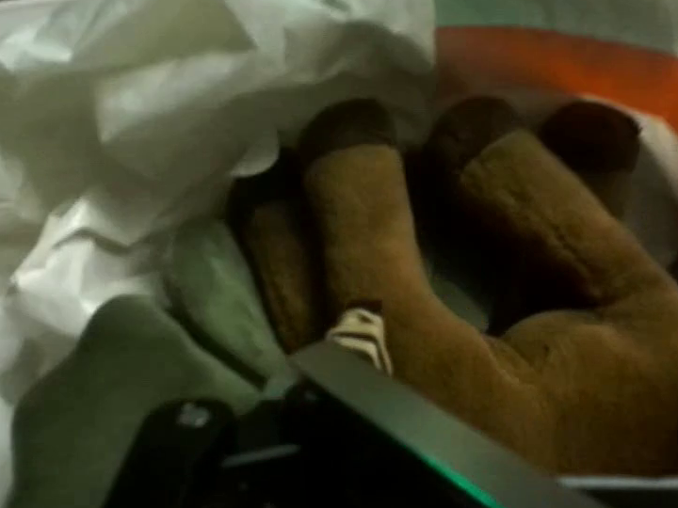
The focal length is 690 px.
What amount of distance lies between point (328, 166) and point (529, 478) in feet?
0.364

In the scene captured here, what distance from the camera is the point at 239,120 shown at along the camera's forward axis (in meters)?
0.192

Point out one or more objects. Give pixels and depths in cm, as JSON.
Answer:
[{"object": "tan-brown plush moose", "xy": [578, 368], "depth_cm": 14.3}]

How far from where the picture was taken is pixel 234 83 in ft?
0.592

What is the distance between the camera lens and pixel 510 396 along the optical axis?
5.60 inches

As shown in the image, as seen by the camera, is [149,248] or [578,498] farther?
[149,248]

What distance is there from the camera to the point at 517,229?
170 mm

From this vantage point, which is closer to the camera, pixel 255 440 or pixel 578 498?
pixel 578 498

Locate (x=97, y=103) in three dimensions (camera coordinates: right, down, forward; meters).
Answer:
(-0.062, -0.039, 0.188)

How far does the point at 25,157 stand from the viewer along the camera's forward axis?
0.203 meters

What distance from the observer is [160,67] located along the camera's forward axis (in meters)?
0.184

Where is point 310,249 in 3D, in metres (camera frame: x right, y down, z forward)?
(-0.007, -0.001, 0.182)

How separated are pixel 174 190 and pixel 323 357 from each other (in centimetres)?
10.1

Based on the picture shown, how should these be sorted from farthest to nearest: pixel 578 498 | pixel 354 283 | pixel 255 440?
pixel 354 283, pixel 255 440, pixel 578 498

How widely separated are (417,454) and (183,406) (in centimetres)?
3.8

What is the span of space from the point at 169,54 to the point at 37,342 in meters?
0.086

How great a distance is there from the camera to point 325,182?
0.581 ft

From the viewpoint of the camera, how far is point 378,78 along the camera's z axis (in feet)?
0.612
